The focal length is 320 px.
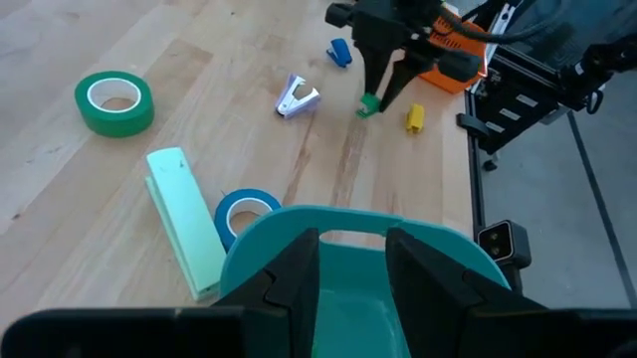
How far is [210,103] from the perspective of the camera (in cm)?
35.7

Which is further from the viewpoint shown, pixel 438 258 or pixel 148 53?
pixel 148 53

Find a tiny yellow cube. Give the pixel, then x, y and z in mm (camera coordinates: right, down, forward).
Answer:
(415, 118), at (128, -87, 437)

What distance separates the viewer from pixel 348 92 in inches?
17.50

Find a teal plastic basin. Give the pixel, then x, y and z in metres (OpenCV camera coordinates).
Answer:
(342, 225), at (0.014, 0.027, 0.203)

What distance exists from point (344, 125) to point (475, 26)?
1.209ft

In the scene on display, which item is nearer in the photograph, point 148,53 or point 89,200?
point 89,200

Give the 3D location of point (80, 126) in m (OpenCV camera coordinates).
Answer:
(-0.222, -0.051, 0.294)

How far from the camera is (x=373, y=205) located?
36.1 centimetres

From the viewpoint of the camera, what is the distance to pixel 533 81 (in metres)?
0.625

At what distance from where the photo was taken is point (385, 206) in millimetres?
365

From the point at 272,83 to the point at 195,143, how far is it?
135mm

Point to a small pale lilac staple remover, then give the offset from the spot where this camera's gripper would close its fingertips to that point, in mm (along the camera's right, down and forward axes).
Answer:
(289, 105), offset (-48, -109, 268)

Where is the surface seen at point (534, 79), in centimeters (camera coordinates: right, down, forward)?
(41.7, -20.2, 62.2)

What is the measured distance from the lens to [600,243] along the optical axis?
1.862m

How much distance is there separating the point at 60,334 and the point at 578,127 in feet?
10.626

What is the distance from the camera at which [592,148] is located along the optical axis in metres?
2.404

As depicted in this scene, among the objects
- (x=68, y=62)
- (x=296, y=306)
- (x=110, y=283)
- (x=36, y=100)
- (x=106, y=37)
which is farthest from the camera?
(x=106, y=37)

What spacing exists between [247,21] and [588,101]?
673mm

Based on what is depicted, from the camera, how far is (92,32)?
1.156ft
